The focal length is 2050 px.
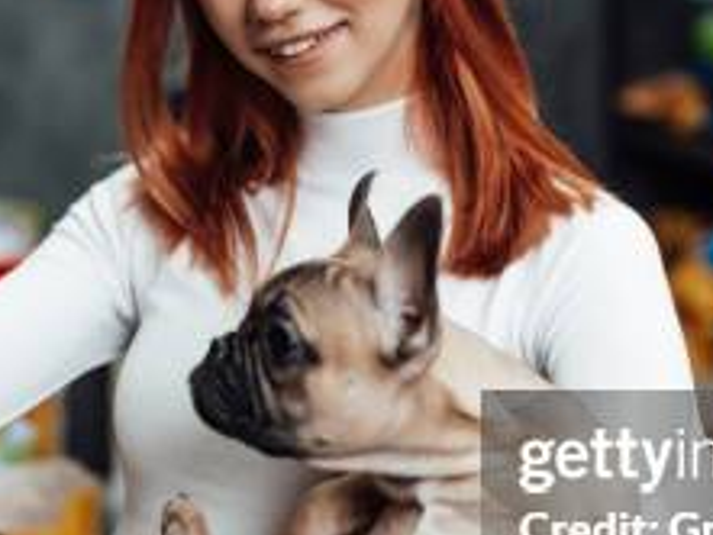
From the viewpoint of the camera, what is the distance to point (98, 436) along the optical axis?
117 inches

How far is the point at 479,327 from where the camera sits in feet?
3.23

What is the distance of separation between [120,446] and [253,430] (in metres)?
0.28

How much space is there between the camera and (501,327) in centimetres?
99

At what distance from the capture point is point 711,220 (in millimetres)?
4722

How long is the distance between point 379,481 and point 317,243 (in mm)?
225

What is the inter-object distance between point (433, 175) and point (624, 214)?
10 centimetres

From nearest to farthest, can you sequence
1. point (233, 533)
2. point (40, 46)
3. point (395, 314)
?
point (395, 314) → point (233, 533) → point (40, 46)

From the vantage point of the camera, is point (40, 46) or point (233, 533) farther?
point (40, 46)

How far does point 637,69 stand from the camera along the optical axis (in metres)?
4.90

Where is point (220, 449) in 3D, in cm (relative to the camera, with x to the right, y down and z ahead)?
(-7, 9, 98)

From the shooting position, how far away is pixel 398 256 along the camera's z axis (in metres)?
0.79

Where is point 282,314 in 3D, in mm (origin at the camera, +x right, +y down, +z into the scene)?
(-29, 18, 802)

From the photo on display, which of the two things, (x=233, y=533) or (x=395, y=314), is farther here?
(x=233, y=533)

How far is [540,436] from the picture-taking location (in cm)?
83

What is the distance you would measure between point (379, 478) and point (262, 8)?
0.72 feet

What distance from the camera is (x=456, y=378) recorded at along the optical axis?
0.83 metres

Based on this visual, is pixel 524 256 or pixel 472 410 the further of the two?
pixel 524 256

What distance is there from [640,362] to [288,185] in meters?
0.22

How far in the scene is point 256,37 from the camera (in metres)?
0.93

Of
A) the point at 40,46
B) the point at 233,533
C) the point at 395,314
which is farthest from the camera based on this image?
the point at 40,46

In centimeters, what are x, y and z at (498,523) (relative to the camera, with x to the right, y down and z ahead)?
(6, 10, 83)

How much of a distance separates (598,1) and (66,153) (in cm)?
134
